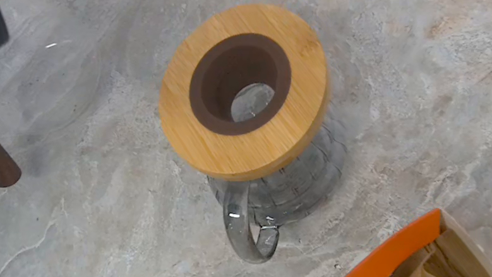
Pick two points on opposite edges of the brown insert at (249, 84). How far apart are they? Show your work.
Actual size ≈ 5.9 cm
Edges: (190, 84), (290, 84)
Apparent size = 290 − 190 = 100 px
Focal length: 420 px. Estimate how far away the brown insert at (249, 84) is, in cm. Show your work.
Distance = focal length × actual size / apparent size = 420 × 5.9 / 100 = 24.8 cm
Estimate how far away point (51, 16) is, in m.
0.45
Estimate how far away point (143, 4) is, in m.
0.43
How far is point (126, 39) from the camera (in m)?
0.42
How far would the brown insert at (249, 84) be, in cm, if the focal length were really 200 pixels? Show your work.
Distance = focal length × actual size / apparent size = 200 × 5.9 / 100 = 11.8 cm
